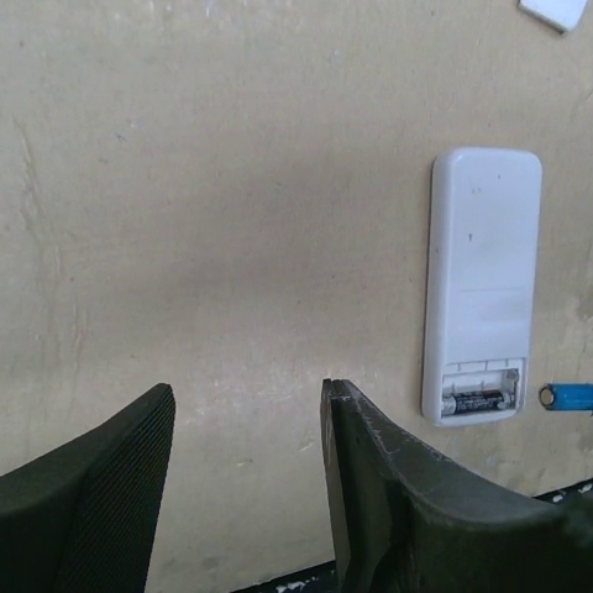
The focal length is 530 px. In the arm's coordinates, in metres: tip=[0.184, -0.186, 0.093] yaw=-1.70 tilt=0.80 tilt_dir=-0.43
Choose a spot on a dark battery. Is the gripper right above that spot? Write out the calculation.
Dark battery: at (465, 402)
Spot straight below the gripper: (203, 340)
Error right in the picture ~ 0.126 m
Error up in the picture ~ -0.034 m
Picture right, in the arm's axes = (cos(yaw), sin(yaw)) = (cos(-1.70), sin(-1.70)) = (-0.129, -0.992)
Picture up, in the arm's axes = (-sin(yaw), cos(yaw)) = (0.992, -0.129)
Move = error right * picture right + error up * picture up = 0.126 * (-0.129, -0.992) + (-0.034) * (0.992, -0.129) = (-0.050, -0.121) m
New position = tip + move = (0.184, -0.186) + (-0.050, -0.121) = (0.134, -0.307) m
Length of the move = sqrt((-0.050)**2 + (-0.121)**2) = 0.131 m
Lined up (within 0.02 m)? 0.131 >= 0.02, so no
